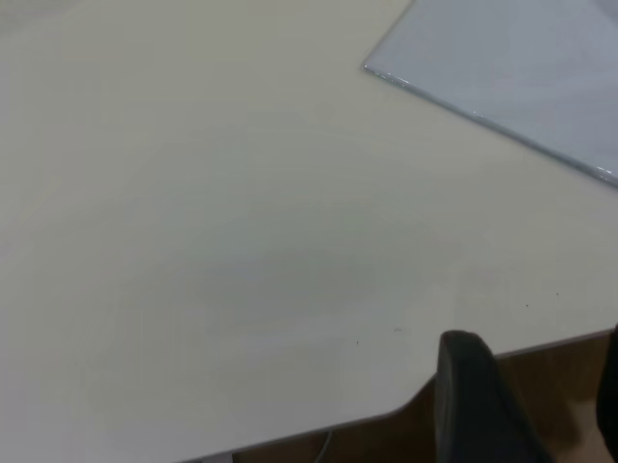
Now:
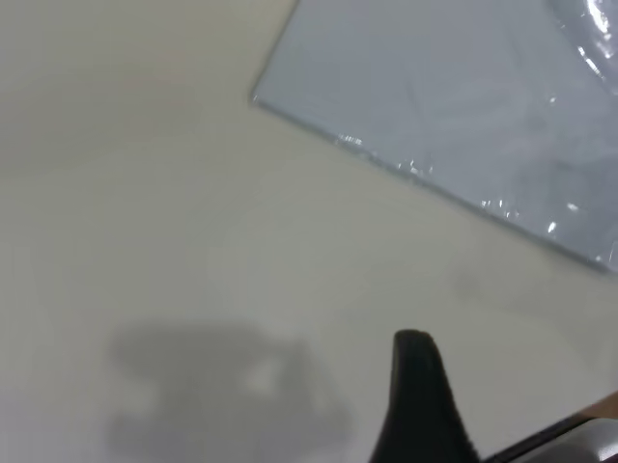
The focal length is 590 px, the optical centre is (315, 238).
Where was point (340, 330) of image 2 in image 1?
[415, 226]
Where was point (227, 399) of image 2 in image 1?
[316, 262]
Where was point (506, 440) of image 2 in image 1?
[561, 333]
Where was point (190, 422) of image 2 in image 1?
[285, 273]
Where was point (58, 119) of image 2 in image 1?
[230, 71]
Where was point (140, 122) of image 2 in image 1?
[284, 75]
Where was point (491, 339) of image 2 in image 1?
[552, 249]
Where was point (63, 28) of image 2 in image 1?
[244, 20]
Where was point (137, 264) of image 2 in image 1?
[265, 163]
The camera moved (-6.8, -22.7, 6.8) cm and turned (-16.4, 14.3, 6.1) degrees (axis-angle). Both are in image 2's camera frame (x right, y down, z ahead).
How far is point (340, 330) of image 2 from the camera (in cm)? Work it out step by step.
Match in image 1: (415, 226)
Lens distortion: small
With the camera's turn undone = (415, 226) rotated by (16.4, -14.3, -6.1) degrees = (256, 49)
Shift in y = 49 − 330 = -281 px
Pixels from centre = 49 − 238 = -189 px
Depth = (focal length × move down − pixels from centre × move ahead) ÷ shift = (590 × (-22.7) − (-189) × 6.8) ÷ (-281) = (-13393 − (-1285.2)) ÷ (-281) = -12107.8 ÷ (-281) = 43.1 cm
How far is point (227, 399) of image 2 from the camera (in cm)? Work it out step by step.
Match in image 1: (316, 262)
Lens distortion: small
With the camera's turn undone = (316, 262) rotated by (16.4, -14.3, -6.1) degrees = (156, 96)
Shift in y = 96 − 399 = -303 px
Pixels from centre = 96 − 238 = -142 px
Depth = (focal length × move down − pixels from centre × move ahead) ÷ shift = (590 × (-22.7) − (-142) × 6.8) ÷ (-303) = (-13393 − (-965.6)) ÷ (-303) = -12427.4 ÷ (-303) = 41.0 cm
